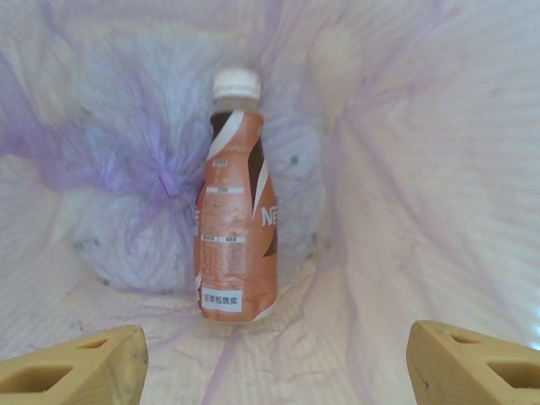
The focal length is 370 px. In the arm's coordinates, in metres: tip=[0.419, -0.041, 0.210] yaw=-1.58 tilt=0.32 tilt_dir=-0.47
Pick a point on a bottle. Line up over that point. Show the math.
Bottle: at (235, 215)
Going straight down, the gripper lands at: (244, 227)
Gap right in the image ≈ -0.006 m
Gap up in the image ≈ 0.007 m
Image right, in the arm's axes = (cos(yaw), sin(yaw)) = (cos(-1.58), sin(-1.58)) = (-0.009, -1.000)
Image up, in the arm's axes = (-sin(yaw), cos(yaw)) = (1.000, -0.009)
Move = gap right × image right + gap up × image up = -0.006 × (-0.009, -1.000) + 0.007 × (1.000, -0.009) = (0.007, 0.006) m
Target = tip + move = (0.419, -0.041) + (0.007, 0.006) = (0.426, -0.035) m
Distance to move = √(0.007² + 0.006²) = 0.009 m
Lined up before moving (within 0.02 m)? 0.009 < 0.02, so yes
